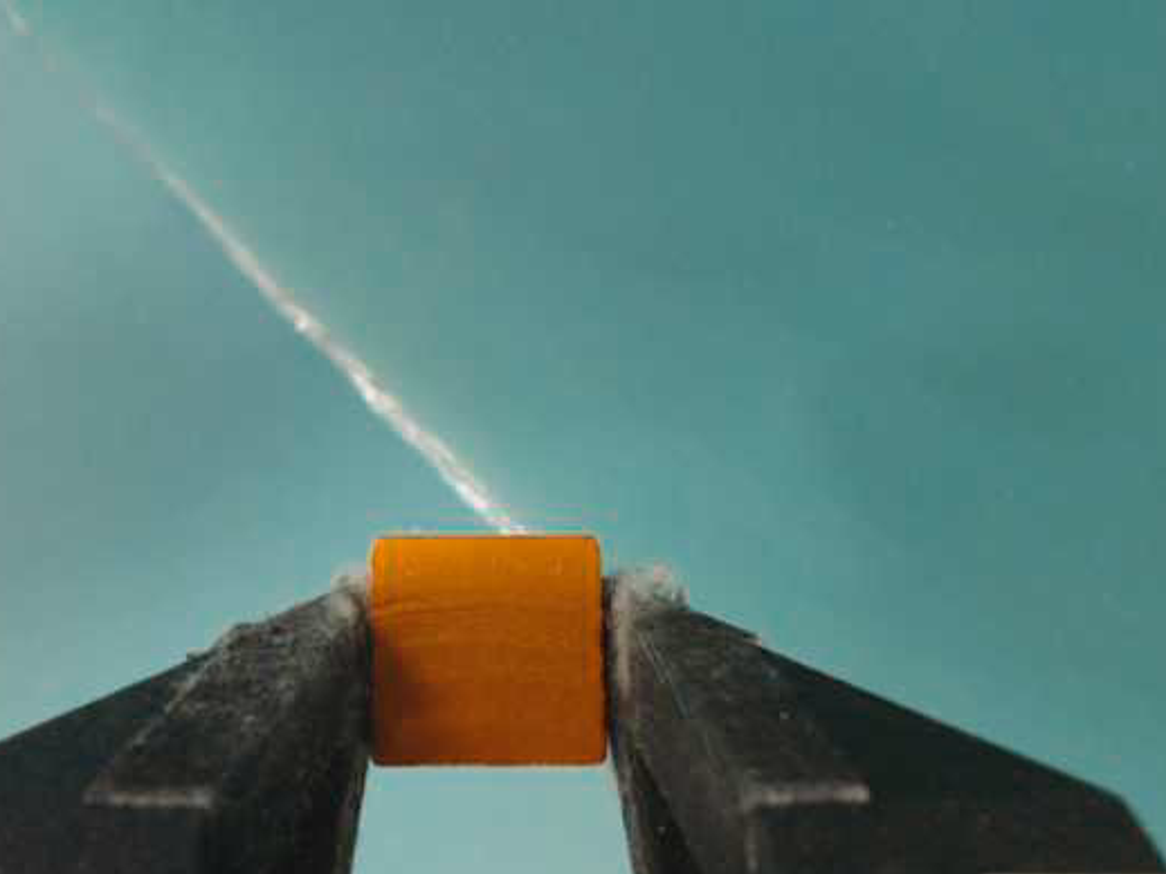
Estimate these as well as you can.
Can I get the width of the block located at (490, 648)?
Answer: 2.3 centimetres
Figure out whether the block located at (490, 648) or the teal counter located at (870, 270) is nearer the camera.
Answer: the block
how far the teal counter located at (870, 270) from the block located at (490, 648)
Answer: 20.7 centimetres
